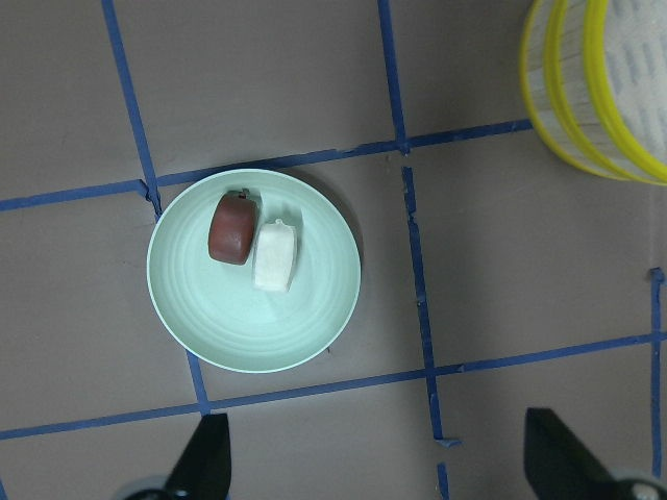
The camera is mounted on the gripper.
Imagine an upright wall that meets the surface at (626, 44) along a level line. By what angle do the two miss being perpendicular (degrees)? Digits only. 4
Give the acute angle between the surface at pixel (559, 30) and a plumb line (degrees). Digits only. 5
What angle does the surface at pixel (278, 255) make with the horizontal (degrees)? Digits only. 18
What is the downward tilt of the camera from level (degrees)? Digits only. 77
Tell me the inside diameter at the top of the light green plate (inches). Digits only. 7.4
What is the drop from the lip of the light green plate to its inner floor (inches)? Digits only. 1.0
